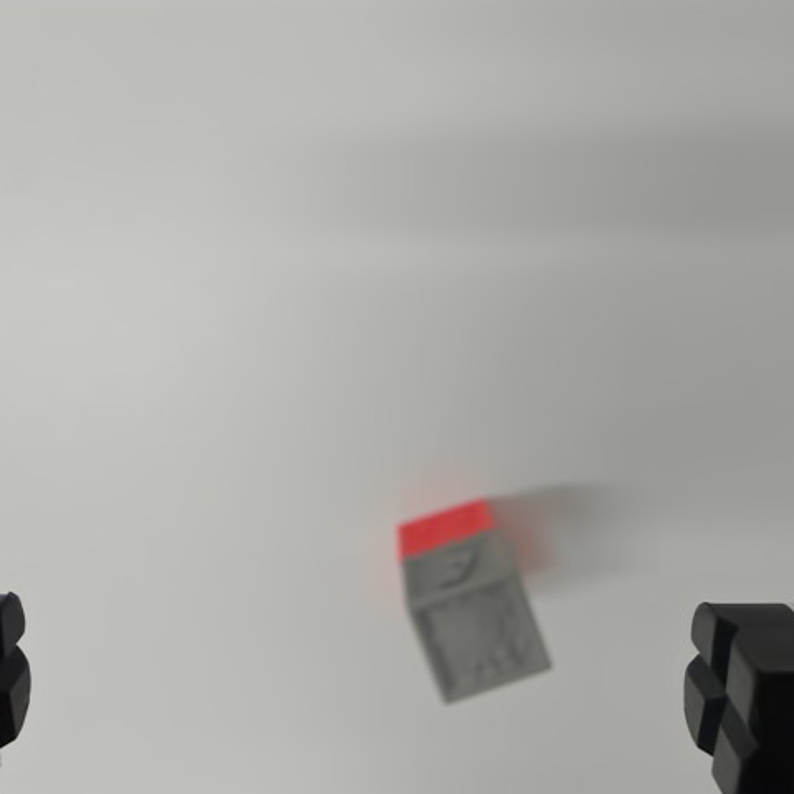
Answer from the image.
I'd like to know the width of the red cube at column 449, row 533. [cm] It's about 5.2 cm across.
Please compute the straight-line distance between the red cube at column 449, row 533 and the grey cube at column 482, row 631. [cm] Around 7.6 cm.
Which of the grey cube at column 482, row 631 and the red cube at column 449, row 533 is the camera farther from? The red cube is the more distant one.
